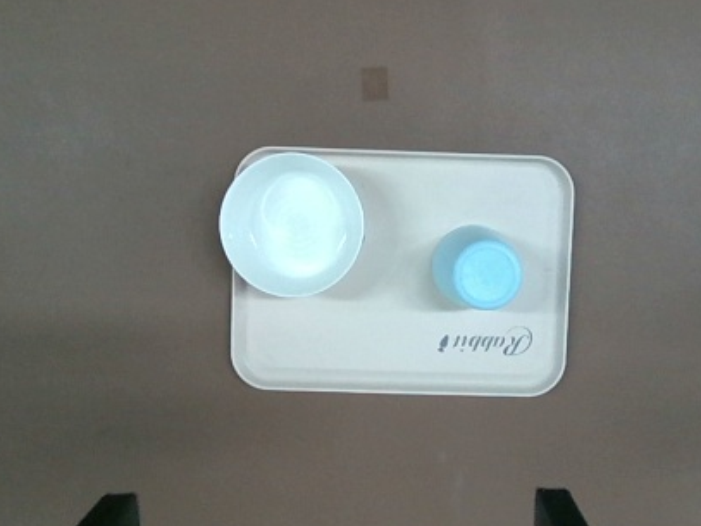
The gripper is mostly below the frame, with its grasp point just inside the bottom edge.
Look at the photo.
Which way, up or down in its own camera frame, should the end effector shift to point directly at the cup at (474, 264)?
up
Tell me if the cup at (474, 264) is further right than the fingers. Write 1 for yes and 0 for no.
1
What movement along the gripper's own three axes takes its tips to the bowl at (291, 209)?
0.070 metres to the left; 0.061 metres up; 0.432 metres forward
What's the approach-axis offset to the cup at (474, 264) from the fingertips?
about 0.360 metres
